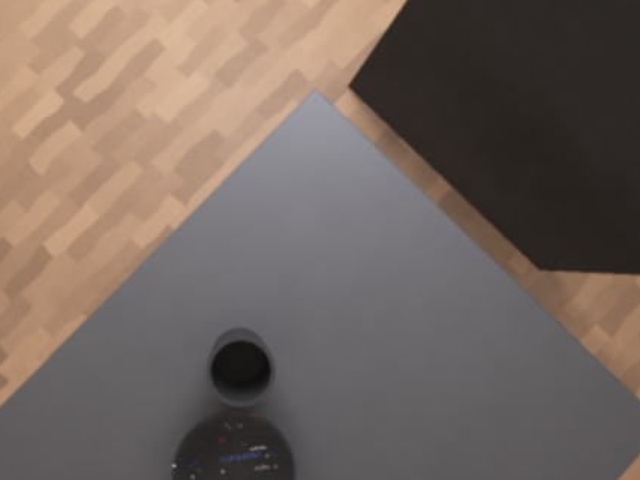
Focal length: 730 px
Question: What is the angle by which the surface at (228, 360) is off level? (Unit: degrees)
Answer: 0 deg

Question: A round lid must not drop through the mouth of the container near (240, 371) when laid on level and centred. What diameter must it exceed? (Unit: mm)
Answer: 58 mm

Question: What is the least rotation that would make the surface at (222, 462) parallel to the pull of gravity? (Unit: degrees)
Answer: 90 deg

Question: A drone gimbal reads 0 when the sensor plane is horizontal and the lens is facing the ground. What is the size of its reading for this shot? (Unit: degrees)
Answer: 7 deg

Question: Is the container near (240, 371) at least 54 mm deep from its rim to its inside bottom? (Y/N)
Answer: Y

